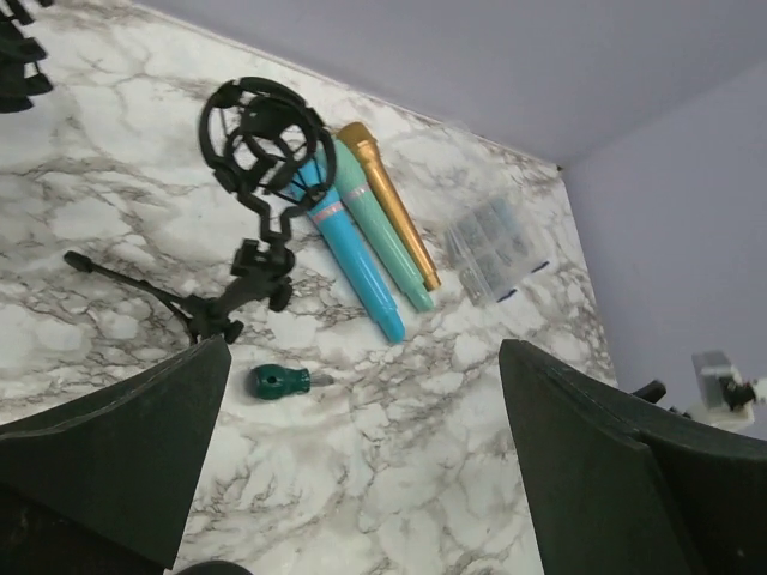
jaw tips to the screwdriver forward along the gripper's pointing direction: 5.1 inches.
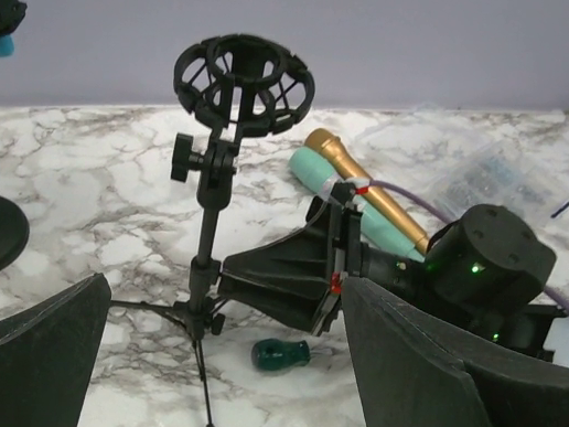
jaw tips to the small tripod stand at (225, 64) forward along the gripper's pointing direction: 8.0 inches.
